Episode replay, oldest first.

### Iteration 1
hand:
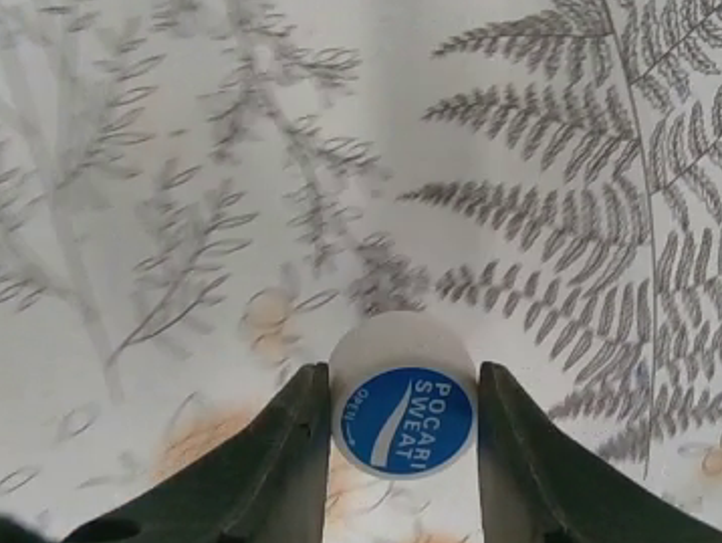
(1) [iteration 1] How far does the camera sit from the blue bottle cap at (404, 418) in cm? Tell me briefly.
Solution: 14.4 centimeters from the camera.

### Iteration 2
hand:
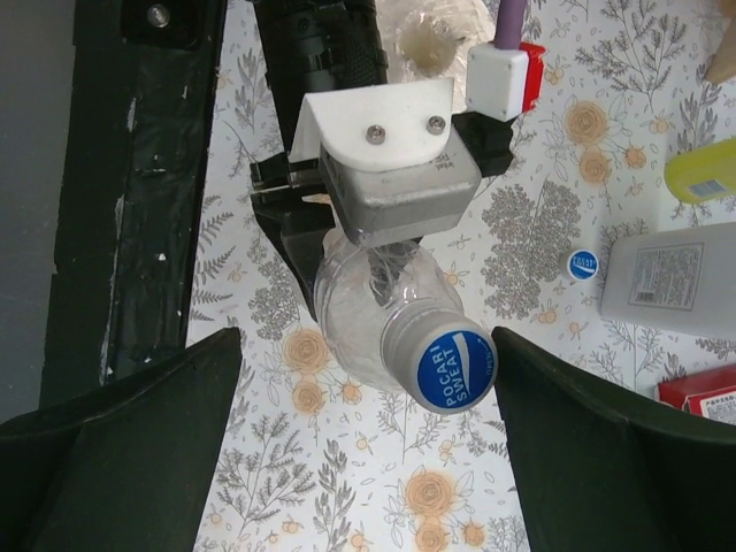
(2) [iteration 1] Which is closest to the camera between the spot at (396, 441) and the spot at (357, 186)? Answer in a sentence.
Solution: It's the spot at (396, 441).
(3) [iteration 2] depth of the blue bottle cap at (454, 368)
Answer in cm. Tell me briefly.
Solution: 13.1 centimeters or so.

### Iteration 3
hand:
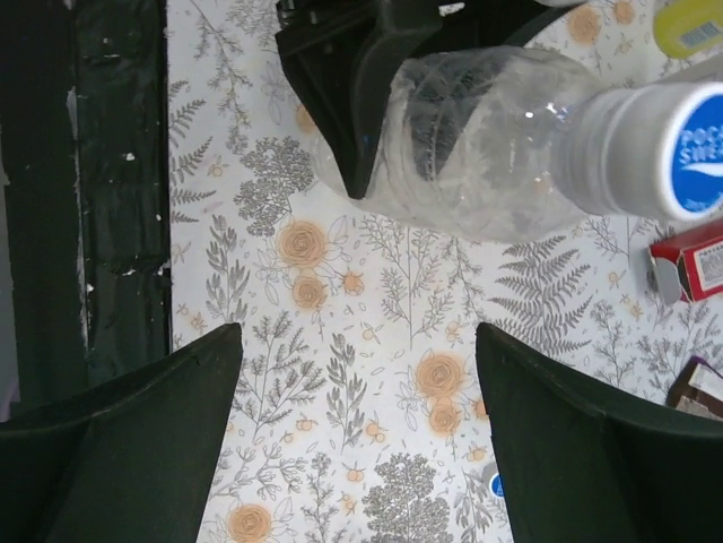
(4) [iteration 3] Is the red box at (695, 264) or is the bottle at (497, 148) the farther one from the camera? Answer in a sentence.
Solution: I'd go with the red box.
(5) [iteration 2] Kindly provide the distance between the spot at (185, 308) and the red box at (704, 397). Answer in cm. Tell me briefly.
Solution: ~45.3 centimeters

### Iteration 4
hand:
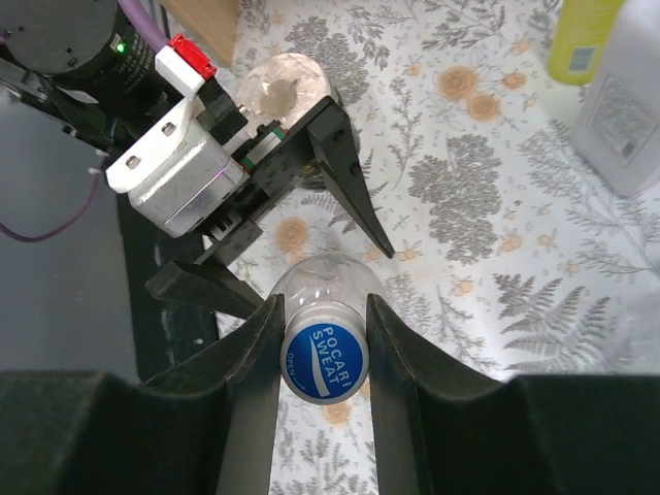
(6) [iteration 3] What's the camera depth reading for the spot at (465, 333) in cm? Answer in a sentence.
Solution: I'd say 40.4 centimeters.
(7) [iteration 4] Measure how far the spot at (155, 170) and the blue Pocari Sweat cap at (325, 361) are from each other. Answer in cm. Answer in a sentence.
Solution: It's about 9.7 centimeters.
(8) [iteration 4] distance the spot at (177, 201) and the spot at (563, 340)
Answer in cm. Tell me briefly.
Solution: About 32.3 centimeters, straight-line.
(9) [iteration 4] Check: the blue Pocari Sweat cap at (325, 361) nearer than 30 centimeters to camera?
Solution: yes
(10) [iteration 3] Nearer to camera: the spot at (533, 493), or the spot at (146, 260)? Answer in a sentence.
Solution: The spot at (533, 493) is the nearer one.
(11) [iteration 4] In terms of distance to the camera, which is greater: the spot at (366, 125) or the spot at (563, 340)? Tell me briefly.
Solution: The spot at (366, 125), by depth.
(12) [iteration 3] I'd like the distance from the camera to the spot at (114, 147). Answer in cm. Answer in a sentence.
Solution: It's about 35.5 centimeters away.
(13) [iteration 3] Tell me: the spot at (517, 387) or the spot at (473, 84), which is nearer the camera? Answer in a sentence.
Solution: The nearer one is the spot at (517, 387).
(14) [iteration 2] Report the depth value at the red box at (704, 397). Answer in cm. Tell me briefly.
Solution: Roughly 37.4 centimeters from the viewpoint.
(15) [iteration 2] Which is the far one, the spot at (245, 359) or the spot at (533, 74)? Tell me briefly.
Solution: The spot at (245, 359), by depth.
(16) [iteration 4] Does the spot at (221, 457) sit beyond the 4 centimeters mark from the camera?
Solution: yes
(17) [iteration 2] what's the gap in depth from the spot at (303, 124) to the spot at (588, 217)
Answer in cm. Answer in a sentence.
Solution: My estimate is 25.7 centimeters.
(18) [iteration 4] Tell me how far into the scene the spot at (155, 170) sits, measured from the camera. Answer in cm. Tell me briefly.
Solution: 15.6 centimeters or so.
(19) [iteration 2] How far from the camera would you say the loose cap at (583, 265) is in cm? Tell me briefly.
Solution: About 39.4 centimeters from the camera.
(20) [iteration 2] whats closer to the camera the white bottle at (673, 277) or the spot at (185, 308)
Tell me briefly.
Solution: The white bottle at (673, 277), by the look of it.
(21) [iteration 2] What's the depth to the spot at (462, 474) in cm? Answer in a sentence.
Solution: It's 40.9 centimeters away.
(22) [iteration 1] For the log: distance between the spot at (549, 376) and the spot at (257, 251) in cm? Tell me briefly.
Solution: About 7.5 centimeters.
